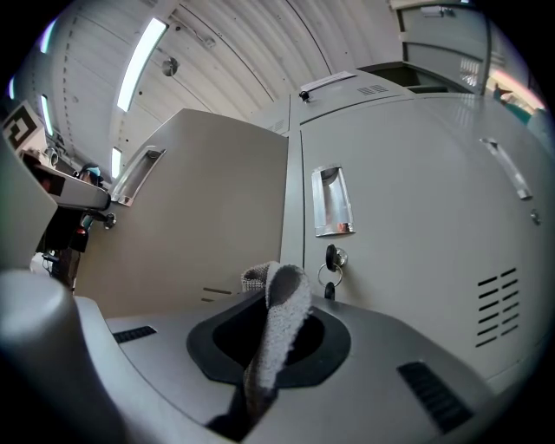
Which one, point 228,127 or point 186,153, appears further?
point 228,127

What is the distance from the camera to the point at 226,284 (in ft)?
0.41

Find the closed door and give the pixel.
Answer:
(408,226)

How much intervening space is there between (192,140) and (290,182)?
180 mm

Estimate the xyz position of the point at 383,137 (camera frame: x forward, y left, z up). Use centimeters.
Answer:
(13.4, -15.5, 12.4)

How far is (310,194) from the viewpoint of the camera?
166mm

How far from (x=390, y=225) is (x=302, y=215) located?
0.320ft

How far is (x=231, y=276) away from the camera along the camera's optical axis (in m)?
0.13

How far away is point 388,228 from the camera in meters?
0.10

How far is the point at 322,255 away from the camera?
0.13m

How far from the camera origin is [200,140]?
0.598 feet

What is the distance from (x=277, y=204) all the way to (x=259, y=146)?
0.410ft

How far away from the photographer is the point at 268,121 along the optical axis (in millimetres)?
396

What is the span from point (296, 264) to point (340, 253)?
0.157ft

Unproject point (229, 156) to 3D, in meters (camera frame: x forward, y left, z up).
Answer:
(0.189, 0.073, 0.108)

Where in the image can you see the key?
[334, 257]

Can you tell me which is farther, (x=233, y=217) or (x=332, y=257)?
(x=233, y=217)

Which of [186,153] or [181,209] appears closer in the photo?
[181,209]

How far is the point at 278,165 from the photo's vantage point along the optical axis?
0.22m

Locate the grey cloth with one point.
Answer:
(286, 299)
